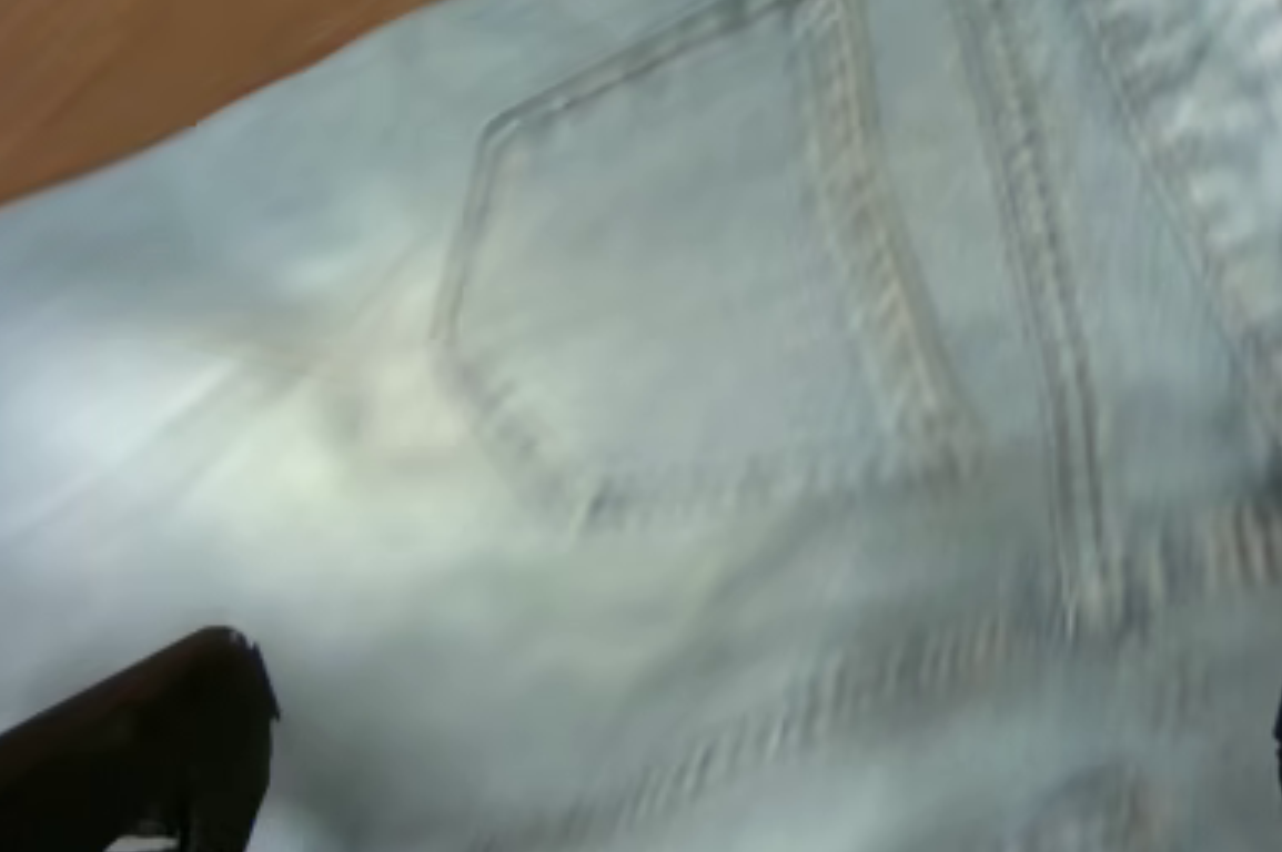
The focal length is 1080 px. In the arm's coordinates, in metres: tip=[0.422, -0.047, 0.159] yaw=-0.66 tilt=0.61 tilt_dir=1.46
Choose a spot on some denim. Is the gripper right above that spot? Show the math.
Denim: at (764, 367)
Where the gripper would land: (1019, 500)
Gap right in the picture: about -0.065 m
Gap up in the picture: about 0.031 m
Picture right, in the arm's axes = (cos(yaw), sin(yaw)) = (cos(-0.66), sin(-0.66)) = (0.790, -0.613)
Picture up, in the arm's axes = (-sin(yaw), cos(yaw)) = (0.613, 0.790)
Move = gap right * picture right + gap up * picture up = -0.065 * (0.790, -0.613) + 0.031 * (0.613, 0.790) = (-0.032, 0.064) m
Goal = tip + move = (0.422, -0.047) + (-0.032, 0.064) = (0.390, 0.017) m
Length of the move = sqrt((-0.032)^2 + 0.064^2) = 0.072 m
Lined up (within 0.02 m)? 0.072 >= 0.02, so no
